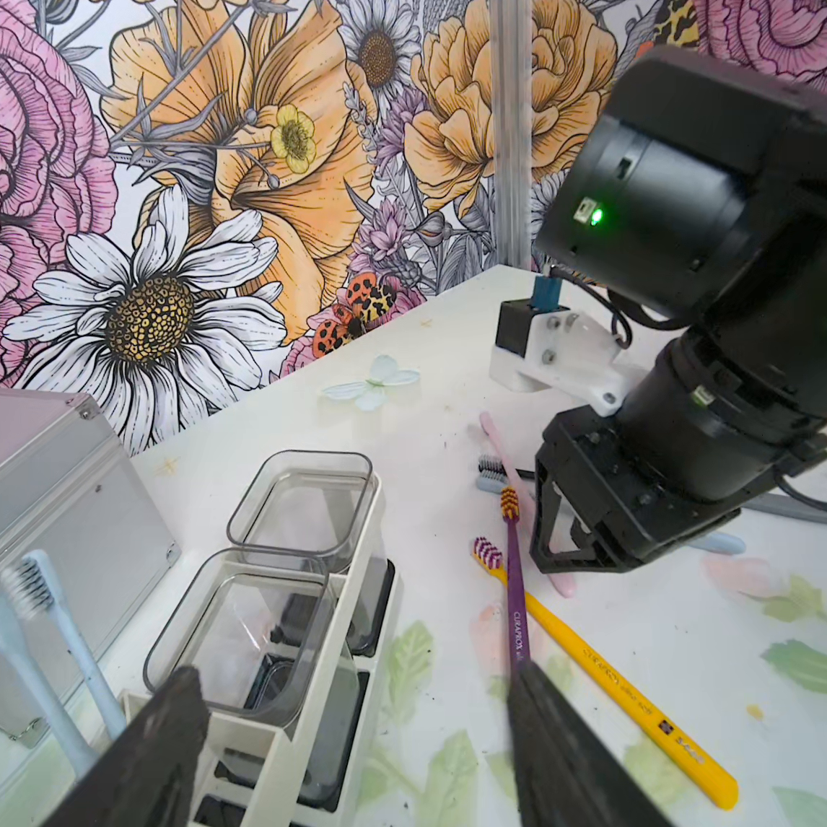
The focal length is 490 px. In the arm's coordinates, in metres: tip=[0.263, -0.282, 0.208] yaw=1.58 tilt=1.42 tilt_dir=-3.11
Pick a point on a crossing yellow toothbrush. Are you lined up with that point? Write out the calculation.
Crossing yellow toothbrush: pixel (689, 755)
Going straight down, the gripper lands: below the image
Gap right in the image: about 0.126 m
Gap up in the image: about 0.057 m
Image right, in the arm's axes = (cos(yaw), sin(yaw)) = (cos(1.58), sin(1.58)) = (-0.009, 1.000)
Image up, in the arm's axes = (-sin(yaw), cos(yaw)) = (-1.000, -0.009)
Move = gap right * image right + gap up * image up = 0.126 * (-0.009, 1.000) + 0.057 * (-1.000, -0.009) = (-0.058, 0.125) m
New position = tip + move = (0.263, -0.282) + (-0.058, 0.125) = (0.205, -0.157) m
Distance to move = sqrt((-0.058)^2 + 0.125^2) = 0.138 m
Lined up (within 0.02 m)? 0.138 >= 0.02, so no
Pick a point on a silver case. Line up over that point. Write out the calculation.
Silver case: pixel (25, 479)
Going straight down, the gripper lands: below the image
Gap right in the image: about -0.226 m
Gap up in the image: about 0.181 m
Image right, in the arm's axes = (cos(yaw), sin(yaw)) = (cos(1.58), sin(1.58)) = (-0.009, 1.000)
Image up, in the arm's axes = (-sin(yaw), cos(yaw)) = (-1.000, -0.009)
Move = gap right * image right + gap up * image up = -0.226 * (-0.009, 1.000) + 0.181 * (-1.000, -0.009) = (-0.179, -0.228) m
New position = tip + move = (0.263, -0.282) + (-0.179, -0.228) = (0.084, -0.510) m
Distance to move = sqrt((-0.179)^2 + (-0.228)^2) = 0.290 m
Lined up already (within 0.02 m)? 0.290 >= 0.02, so no
